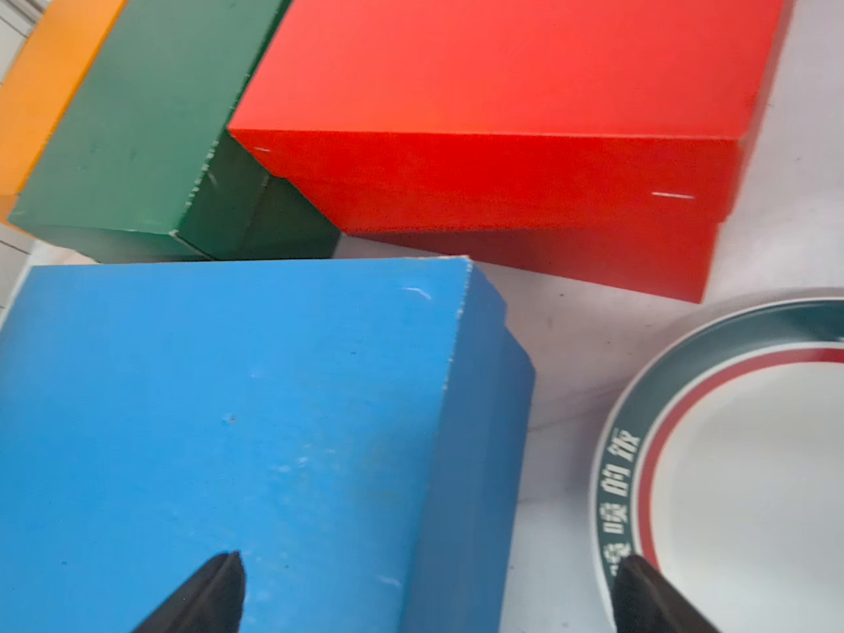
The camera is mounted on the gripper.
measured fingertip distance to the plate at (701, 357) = 16.6 cm
